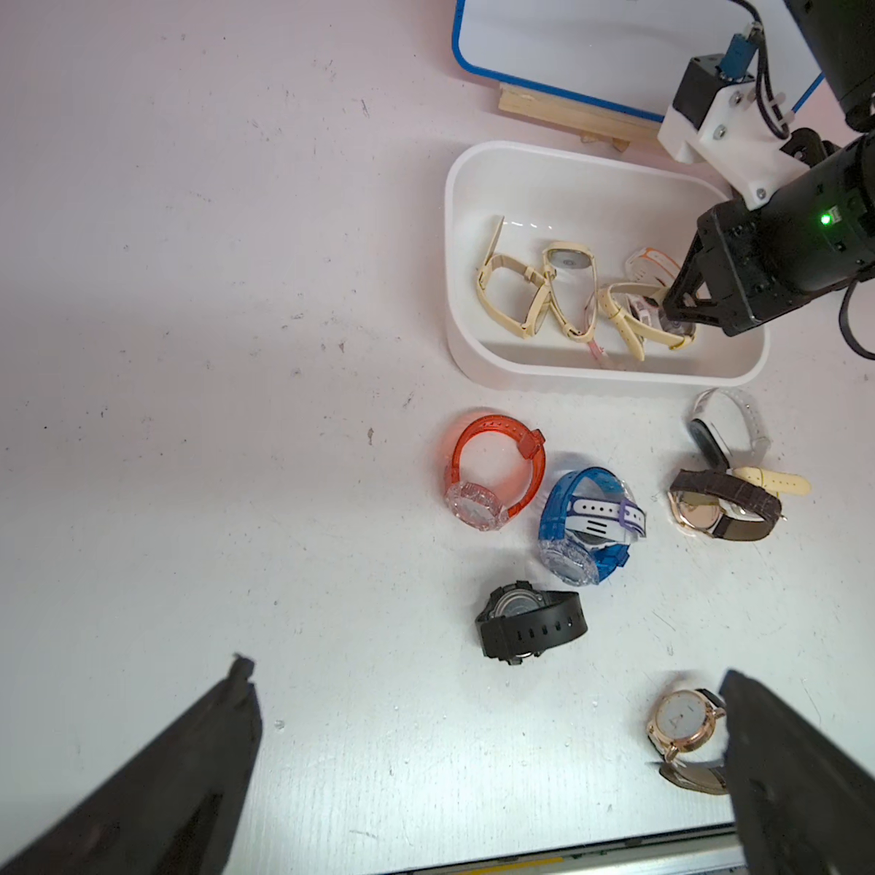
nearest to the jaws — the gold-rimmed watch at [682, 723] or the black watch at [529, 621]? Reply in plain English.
Closer one's the black watch.
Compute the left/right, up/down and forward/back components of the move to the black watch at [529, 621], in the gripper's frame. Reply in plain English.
The gripper should go 25 mm right, 123 mm down and 134 mm forward.
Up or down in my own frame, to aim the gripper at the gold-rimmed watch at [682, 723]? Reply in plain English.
It's down in the gripper's frame.
